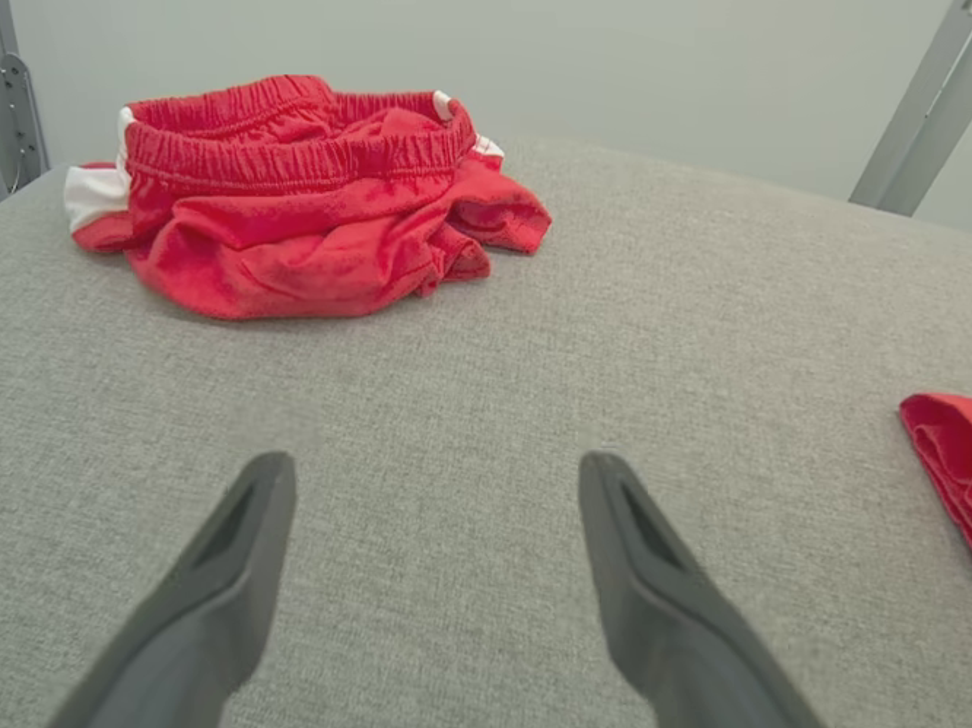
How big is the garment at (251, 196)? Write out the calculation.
Real span ≈ 20.4 cm
Opposite edges: (66, 200), (530, 192)
Span in pixels = √((530 - 66)² + (200 - 192)²) = 464 px
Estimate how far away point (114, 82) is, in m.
0.845
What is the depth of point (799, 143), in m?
0.746
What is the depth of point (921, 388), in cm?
29.9
